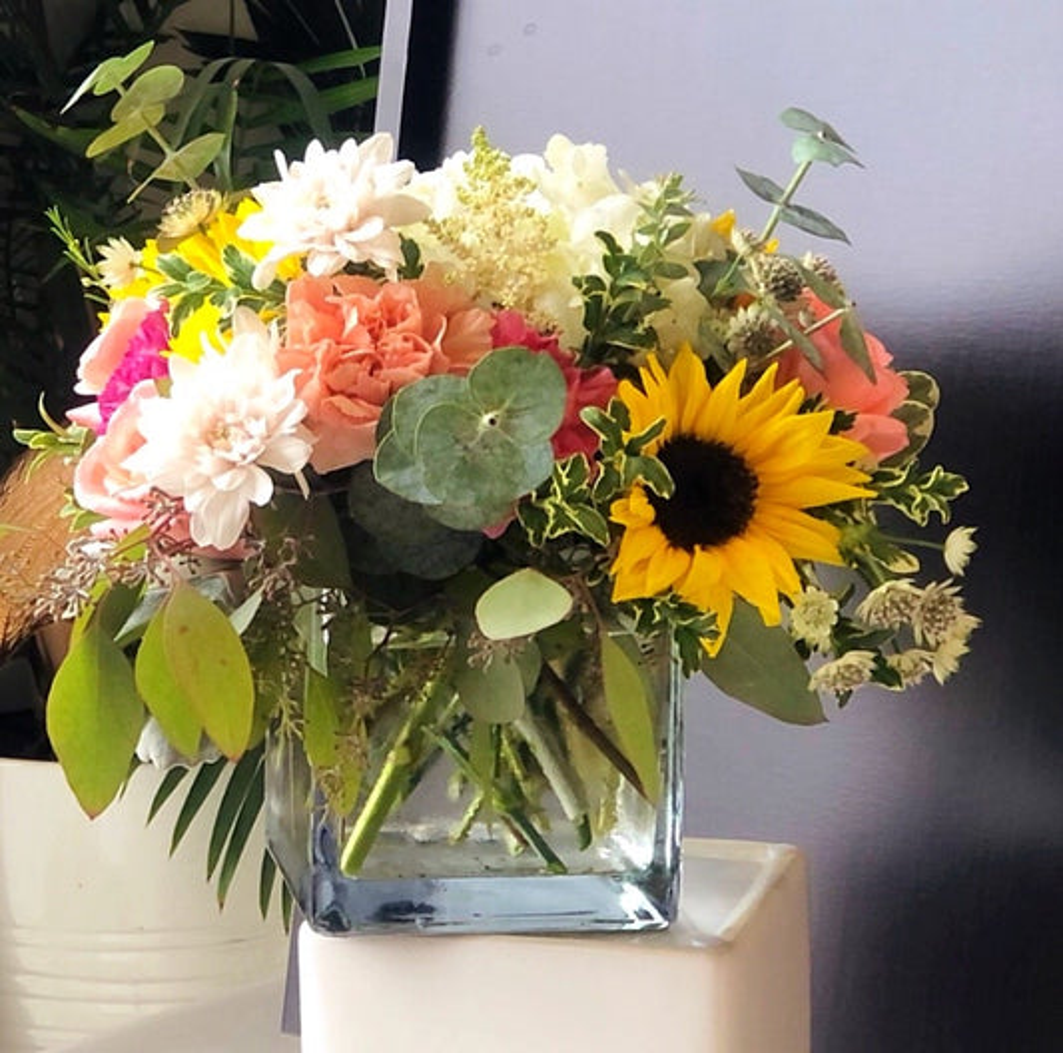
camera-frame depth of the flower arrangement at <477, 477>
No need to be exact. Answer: Roughly 71 centimetres
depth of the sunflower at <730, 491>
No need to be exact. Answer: Roughly 75 centimetres
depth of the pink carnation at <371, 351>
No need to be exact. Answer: Roughly 75 centimetres
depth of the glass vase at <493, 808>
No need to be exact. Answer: Roughly 82 centimetres
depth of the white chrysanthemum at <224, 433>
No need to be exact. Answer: Roughly 73 centimetres
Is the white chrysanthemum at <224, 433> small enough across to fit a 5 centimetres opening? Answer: No
